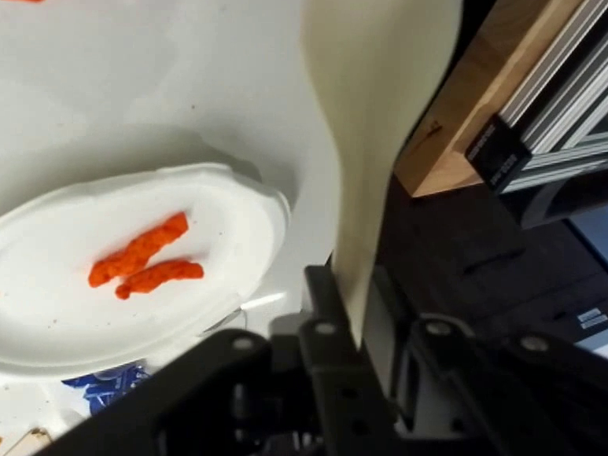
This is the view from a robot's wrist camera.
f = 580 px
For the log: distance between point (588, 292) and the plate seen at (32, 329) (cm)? Roughly 174.2 cm.
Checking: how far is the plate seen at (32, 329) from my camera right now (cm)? Maybe 24.0 cm.
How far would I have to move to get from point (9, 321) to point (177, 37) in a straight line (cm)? Somewhere around 14.3 cm.
